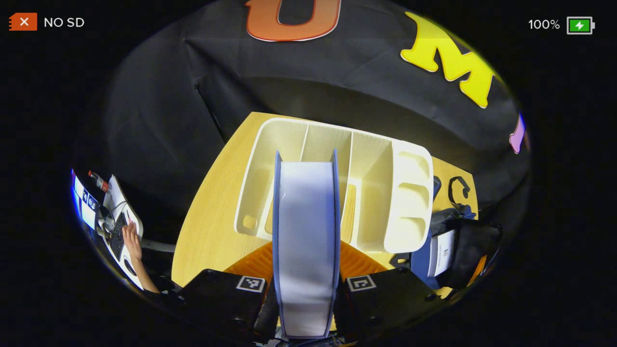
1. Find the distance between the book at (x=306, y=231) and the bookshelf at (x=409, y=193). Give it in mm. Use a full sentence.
From the book at (x=306, y=231) to the bookshelf at (x=409, y=193) it is 236 mm.
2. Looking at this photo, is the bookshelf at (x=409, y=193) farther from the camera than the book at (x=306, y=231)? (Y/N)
Y
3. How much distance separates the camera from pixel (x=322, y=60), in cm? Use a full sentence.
Along the camera's viewing axis, pixel (x=322, y=60) is 27.3 cm out.
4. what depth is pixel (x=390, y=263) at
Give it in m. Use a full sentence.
The z-distance from the camera to pixel (x=390, y=263) is 0.297 m.
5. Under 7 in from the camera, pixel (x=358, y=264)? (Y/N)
Y
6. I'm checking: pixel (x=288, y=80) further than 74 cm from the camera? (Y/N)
N
